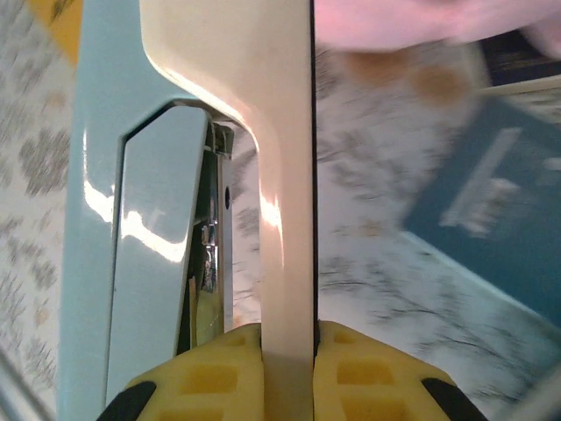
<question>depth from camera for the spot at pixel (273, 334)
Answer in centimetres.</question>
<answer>7.2 cm</answer>
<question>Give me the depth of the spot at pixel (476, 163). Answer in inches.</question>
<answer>7.1 in</answer>
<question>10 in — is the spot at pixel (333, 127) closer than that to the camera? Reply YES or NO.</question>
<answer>YES</answer>
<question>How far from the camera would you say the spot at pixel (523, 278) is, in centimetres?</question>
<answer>16.5 cm</answer>
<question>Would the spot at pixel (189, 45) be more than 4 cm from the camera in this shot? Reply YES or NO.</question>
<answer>YES</answer>
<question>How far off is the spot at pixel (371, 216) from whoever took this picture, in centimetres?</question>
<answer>20.0 cm</answer>
